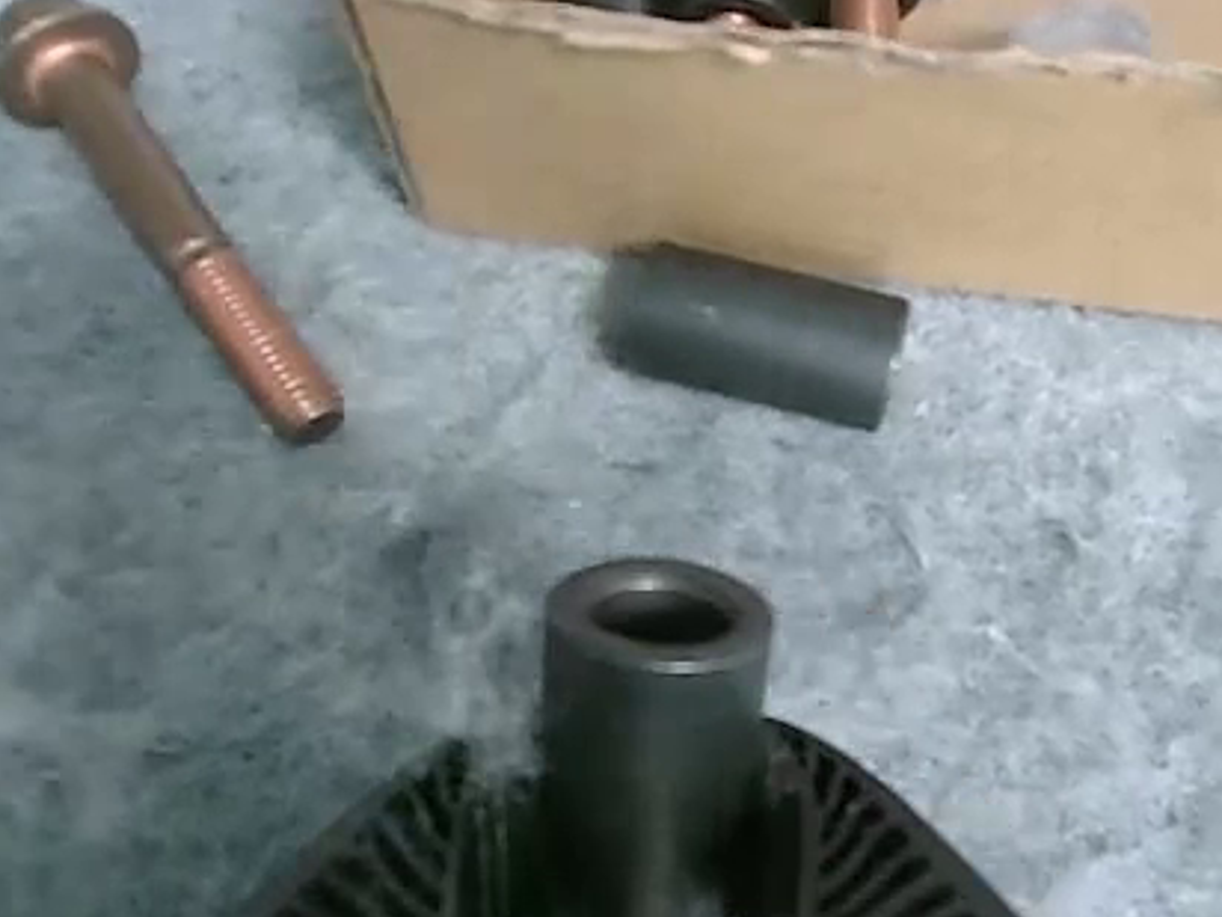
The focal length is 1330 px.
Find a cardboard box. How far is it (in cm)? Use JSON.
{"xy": [974, 140], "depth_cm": 15.3}
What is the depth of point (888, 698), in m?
0.160
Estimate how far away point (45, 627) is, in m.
0.161
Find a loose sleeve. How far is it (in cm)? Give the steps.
Pixel: (757, 336)
Edges: (731, 400), (761, 267)
Apparent size = sqrt((761 - 731)^2 + (400 - 267)^2) = 136 px
Actual size: about 1.7 cm
Depth = focal length * actual size / apparent size = 1330 * 1.7 / 136 = 16.6 cm
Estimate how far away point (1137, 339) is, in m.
0.182
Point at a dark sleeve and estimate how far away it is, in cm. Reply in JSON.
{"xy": [651, 746], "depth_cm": 10.4}
